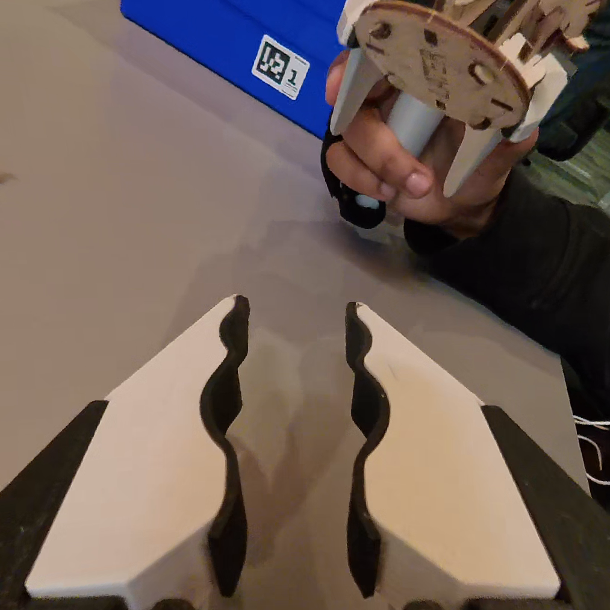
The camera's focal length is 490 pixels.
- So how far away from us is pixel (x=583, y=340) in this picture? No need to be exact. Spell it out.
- thirteen inches
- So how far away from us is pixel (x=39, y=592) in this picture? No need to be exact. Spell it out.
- two inches
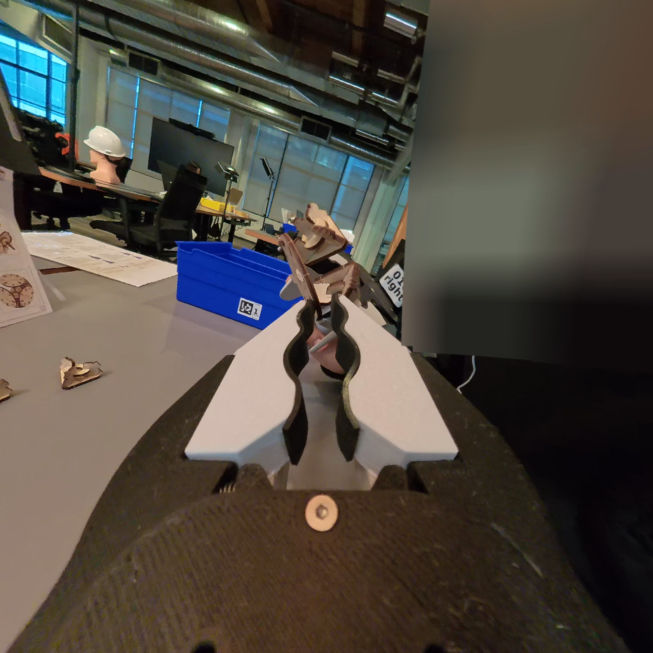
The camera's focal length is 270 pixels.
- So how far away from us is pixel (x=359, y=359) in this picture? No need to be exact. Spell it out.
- four inches
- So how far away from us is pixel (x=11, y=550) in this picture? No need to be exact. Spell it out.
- five inches
